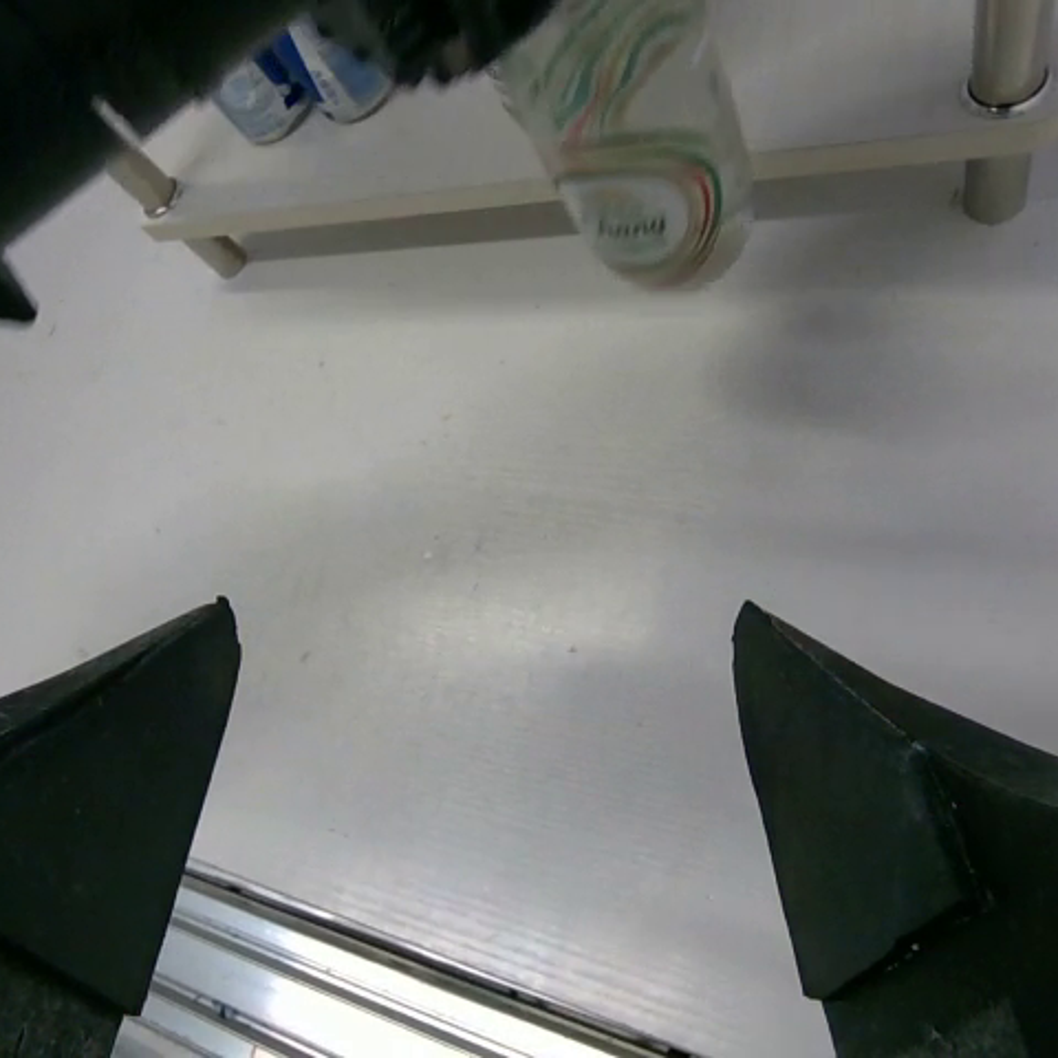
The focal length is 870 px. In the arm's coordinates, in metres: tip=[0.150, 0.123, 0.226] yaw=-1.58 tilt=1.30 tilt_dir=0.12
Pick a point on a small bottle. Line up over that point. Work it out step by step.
Small bottle: at (618, 93)
Going straight down, the gripper lands at: (741, 774)
Offset right in the picture ≈ 0.016 m (as if seen from straight overhead; perspective puts the point's pixel left of the landing spot)
Offset up in the picture ≈ 0.170 m
Picture right, in the arm's axes = (cos(yaw), sin(yaw)) = (cos(-1.58), sin(-1.58)) = (-0.009, -1.000)
Picture up, in the arm's axes = (-sin(yaw), cos(yaw)) = (1.000, -0.009)
Move = offset right × picture right + offset up × picture up = 0.016 × (-0.009, -1.000) + 0.170 × (1.000, -0.009) = (0.170, -0.018) m
New position = tip + move = (0.150, 0.123) + (0.170, -0.018) = (0.320, 0.105) m
Distance to move = √(0.170² + (-0.018)²) = 0.171 m
Already lined up (within 0.02 m)? 0.171 ≥ 0.02, so no
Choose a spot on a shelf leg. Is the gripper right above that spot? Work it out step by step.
Shelf leg: at (995, 56)
Going straight down, the gripper lands at: (741, 774)
Offset right in the picture ≈ 0.129 m
Offset up in the picture ≈ 0.231 m
Picture right, in the arm's axes = (cos(yaw), sin(yaw)) = (cos(-1.58), sin(-1.58)) = (-0.009, -1.000)
Picture up, in the arm's axes = (-sin(yaw), cos(yaw)) = (1.000, -0.009)
Move = offset right × picture right + offset up × picture up = 0.129 × (-0.009, -1.000) + 0.231 × (1.000, -0.009) = (0.230, -0.131) m
New position = tip + move = (0.150, 0.123) + (0.230, -0.131) = (0.380, -0.008) m
Distance to move = √(0.230² + (-0.131)²) = 0.265 m
Lined up (within 0.02 m)? 0.265 ≥ 0.02, so no
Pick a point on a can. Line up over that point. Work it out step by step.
Can: at (349, 89)
Going straight down, the gripper lands at: (741, 774)
Offset right in the picture ≈ -0.158 m
Offset up in the picture ≈ 0.354 m
Picture right, in the arm's axes = (cos(yaw), sin(yaw)) = (cos(-1.58), sin(-1.58)) = (-0.009, -1.000)
Picture up, in the arm's axes = (-sin(yaw), cos(yaw)) = (1.000, -0.009)
Move = offset right × picture right + offset up × picture up = -0.158 × (-0.009, -1.000) + 0.354 × (1.000, -0.009) = (0.355, 0.155) m
New position = tip + move = (0.150, 0.123) + (0.355, 0.155) = (0.505, 0.278) m
Distance to move = √(0.355² + 0.155²) = 0.387 m
Already lined up (within 0.02 m)? 0.387 ≥ 0.02, so no
